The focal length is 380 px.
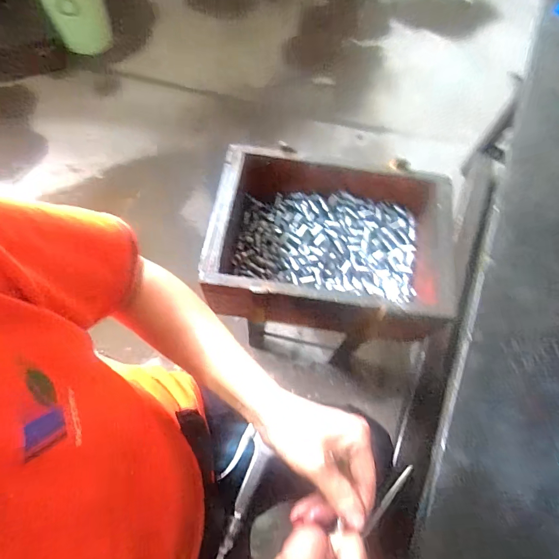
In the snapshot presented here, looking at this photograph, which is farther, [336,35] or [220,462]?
[336,35]

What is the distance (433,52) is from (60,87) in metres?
1.416

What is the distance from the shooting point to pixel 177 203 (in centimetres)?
118.1

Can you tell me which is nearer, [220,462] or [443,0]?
[220,462]

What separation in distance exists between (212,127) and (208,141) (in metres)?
0.066

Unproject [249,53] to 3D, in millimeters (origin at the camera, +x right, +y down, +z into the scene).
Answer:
(-118, -886, 1478)

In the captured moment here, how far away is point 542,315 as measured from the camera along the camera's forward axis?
0.461 metres

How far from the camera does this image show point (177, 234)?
111.6 cm

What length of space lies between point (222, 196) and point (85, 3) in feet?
3.956

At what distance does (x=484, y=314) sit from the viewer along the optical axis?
0.469 m

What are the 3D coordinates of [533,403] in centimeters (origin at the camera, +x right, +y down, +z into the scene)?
(28.5, 13.9, 42.2)

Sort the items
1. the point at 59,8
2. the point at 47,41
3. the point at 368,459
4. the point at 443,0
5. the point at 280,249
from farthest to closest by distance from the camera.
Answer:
the point at 443,0, the point at 47,41, the point at 59,8, the point at 280,249, the point at 368,459

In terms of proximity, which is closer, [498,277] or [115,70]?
[498,277]

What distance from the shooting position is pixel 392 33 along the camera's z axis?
153.7 cm

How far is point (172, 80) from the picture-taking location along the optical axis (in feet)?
4.640

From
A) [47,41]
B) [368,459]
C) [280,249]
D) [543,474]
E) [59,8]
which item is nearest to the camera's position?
[368,459]

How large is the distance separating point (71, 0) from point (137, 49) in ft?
0.825

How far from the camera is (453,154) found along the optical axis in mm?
1237

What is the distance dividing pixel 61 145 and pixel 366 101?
106.6 centimetres

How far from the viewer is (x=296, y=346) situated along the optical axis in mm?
929

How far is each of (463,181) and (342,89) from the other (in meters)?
0.550

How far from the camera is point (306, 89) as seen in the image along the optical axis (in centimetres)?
141.7

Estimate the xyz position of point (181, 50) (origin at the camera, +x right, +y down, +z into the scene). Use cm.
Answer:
(-37.9, -88.1, 145.1)
